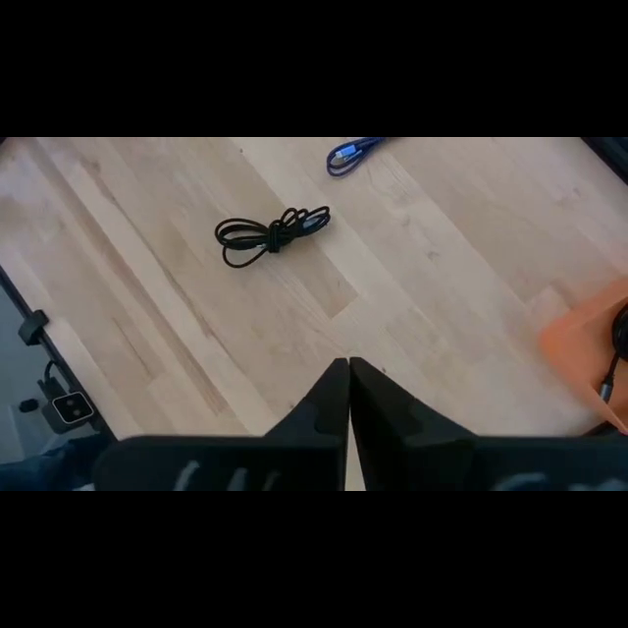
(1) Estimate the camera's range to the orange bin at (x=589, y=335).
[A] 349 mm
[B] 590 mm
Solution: A
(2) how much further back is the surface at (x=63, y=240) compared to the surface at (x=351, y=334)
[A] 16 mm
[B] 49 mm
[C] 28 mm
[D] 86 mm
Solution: D
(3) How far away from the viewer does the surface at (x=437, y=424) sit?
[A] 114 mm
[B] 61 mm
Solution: B
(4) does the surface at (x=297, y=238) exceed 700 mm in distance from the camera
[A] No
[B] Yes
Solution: A
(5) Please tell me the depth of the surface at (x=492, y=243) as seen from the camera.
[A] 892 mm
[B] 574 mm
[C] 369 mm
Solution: C
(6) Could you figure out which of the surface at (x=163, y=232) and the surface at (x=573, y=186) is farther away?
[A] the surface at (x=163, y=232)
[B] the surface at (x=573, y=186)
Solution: A
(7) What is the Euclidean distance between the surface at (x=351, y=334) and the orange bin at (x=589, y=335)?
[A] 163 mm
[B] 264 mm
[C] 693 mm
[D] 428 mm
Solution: B
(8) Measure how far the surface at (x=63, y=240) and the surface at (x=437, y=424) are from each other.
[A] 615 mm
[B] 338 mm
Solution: A
